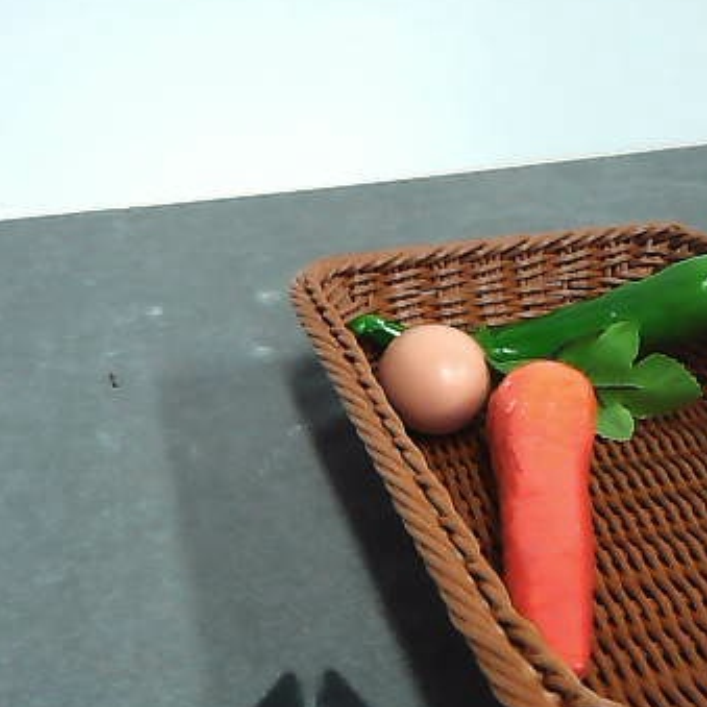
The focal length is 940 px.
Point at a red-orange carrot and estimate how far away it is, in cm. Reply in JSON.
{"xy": [543, 405], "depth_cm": 32.8}
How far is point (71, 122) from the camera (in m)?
0.665
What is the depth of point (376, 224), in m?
0.663
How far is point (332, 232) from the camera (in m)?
0.653
